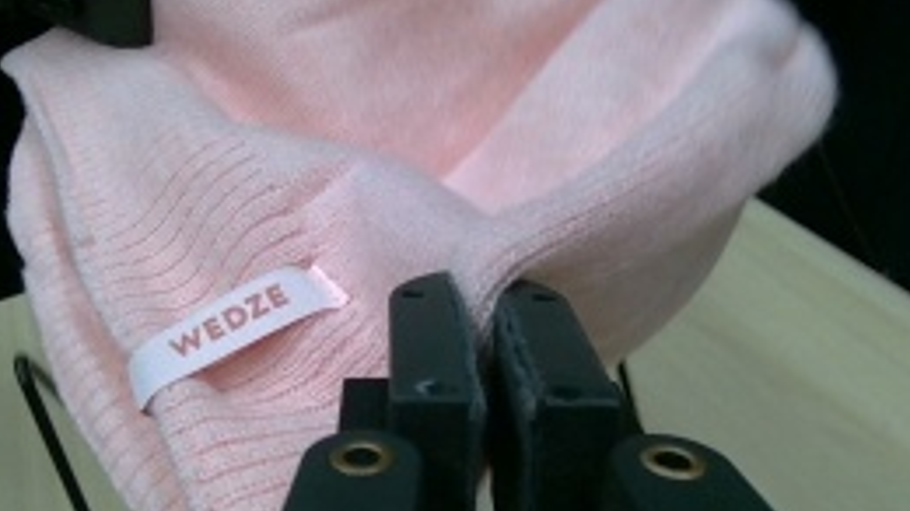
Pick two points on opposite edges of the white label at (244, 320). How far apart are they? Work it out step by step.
True span ~ 4.3 cm
Edges: (130, 381), (328, 276)
Span in the image = sqrt((328 - 130)**2 + (381 - 276)**2) = 224 px
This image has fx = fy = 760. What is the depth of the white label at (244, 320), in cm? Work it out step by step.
Depth = focal length * true span / span in the image = 760 * 4.3 / 224 = 14.6 cm
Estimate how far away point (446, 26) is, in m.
0.188
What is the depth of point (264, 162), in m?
0.171
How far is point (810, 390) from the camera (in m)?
0.374
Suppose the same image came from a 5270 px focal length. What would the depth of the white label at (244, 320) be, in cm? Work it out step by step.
Depth = focal length * true span / span in the image = 5270 * 4.3 / 224 = 101.2 cm
